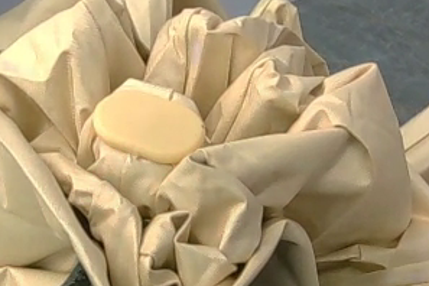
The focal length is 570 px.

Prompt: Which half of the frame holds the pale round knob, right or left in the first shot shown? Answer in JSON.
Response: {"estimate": "left"}

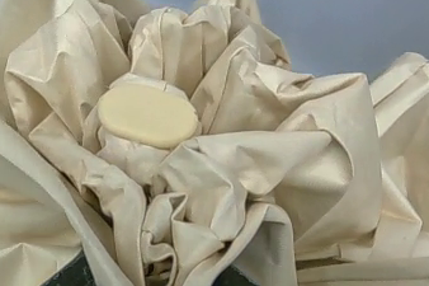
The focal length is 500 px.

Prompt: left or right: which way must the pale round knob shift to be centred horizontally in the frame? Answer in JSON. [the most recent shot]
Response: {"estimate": "right"}

